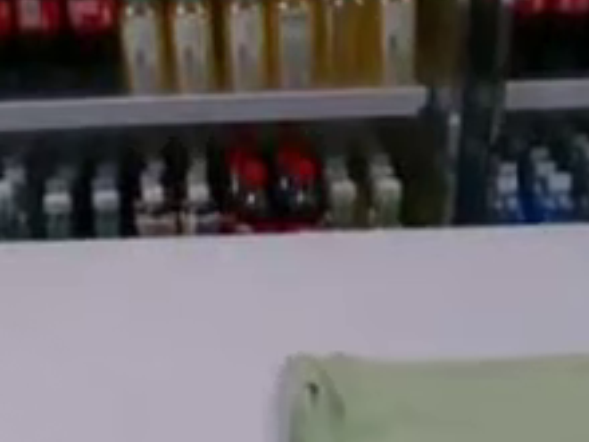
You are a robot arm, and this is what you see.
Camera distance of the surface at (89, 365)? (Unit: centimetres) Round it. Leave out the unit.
45

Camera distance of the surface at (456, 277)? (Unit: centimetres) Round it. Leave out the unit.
55

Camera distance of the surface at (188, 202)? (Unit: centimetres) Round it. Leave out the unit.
135

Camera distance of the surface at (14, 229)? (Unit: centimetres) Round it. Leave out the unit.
134

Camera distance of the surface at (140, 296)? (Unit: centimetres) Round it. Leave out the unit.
52

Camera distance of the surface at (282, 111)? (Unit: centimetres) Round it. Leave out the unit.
130

